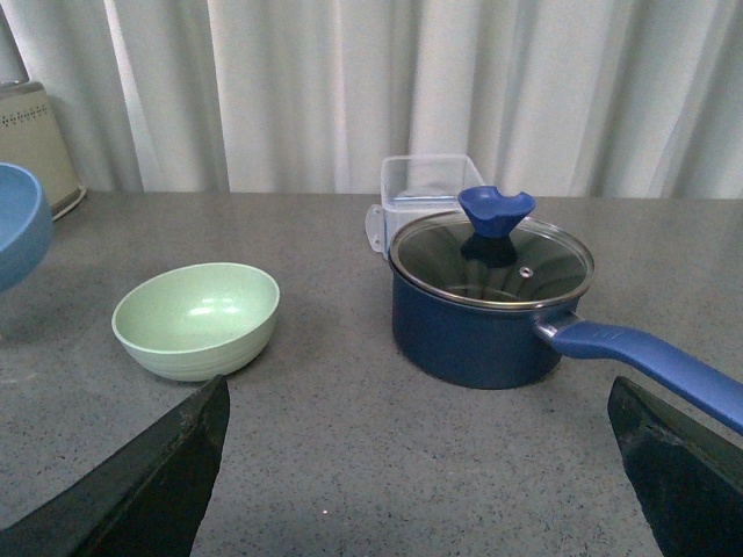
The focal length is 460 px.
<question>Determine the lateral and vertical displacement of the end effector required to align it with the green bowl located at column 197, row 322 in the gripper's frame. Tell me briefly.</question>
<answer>Go 17.3 cm to the left and 17.9 cm down.</answer>
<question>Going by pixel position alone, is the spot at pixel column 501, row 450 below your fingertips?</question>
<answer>Yes.</answer>
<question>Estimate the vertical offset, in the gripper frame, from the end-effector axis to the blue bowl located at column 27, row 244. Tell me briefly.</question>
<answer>It's 7.6 cm down in the gripper's frame.</answer>
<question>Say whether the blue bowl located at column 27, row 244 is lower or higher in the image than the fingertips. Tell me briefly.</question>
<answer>In the image, the blue bowl located at column 27, row 244 appears higher than the fingertips.</answer>
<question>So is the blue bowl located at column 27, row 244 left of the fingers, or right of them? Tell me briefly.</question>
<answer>Left!</answer>
